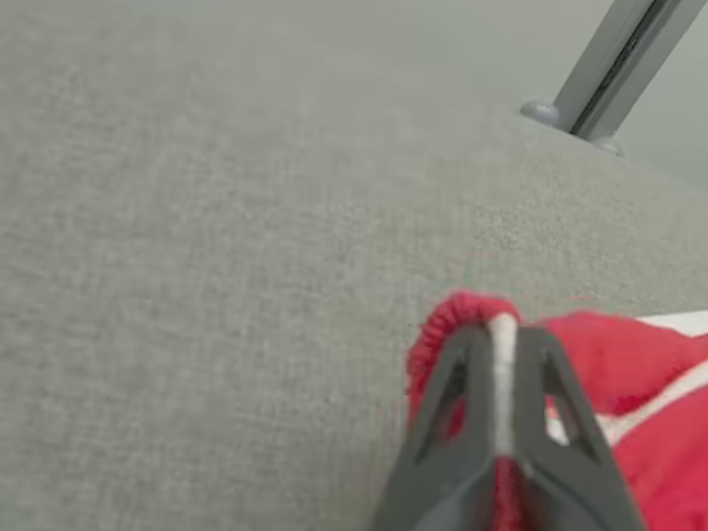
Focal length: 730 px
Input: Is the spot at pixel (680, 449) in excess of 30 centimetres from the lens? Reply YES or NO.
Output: NO
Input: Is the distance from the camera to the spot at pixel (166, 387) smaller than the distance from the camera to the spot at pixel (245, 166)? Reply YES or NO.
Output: YES
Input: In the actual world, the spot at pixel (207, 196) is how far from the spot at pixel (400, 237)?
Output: Just about 5.1 centimetres.
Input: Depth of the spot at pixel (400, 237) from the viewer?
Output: The depth is 21.0 centimetres.
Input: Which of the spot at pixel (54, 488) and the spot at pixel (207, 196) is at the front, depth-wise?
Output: the spot at pixel (54, 488)
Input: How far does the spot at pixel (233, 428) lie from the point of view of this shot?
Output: 14.8 centimetres from the camera.
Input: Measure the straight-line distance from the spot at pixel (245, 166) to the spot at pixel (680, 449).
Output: About 13.8 centimetres, straight-line.
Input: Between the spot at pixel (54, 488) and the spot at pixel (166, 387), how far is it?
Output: Looks like 2.7 centimetres.
